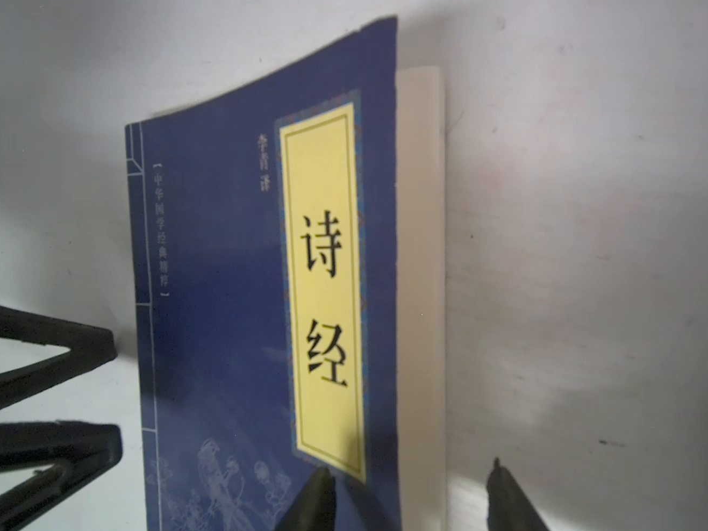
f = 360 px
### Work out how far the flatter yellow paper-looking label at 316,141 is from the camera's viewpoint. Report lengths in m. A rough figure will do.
0.09

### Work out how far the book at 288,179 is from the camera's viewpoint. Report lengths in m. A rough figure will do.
0.10

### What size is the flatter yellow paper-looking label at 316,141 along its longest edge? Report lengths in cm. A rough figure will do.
9

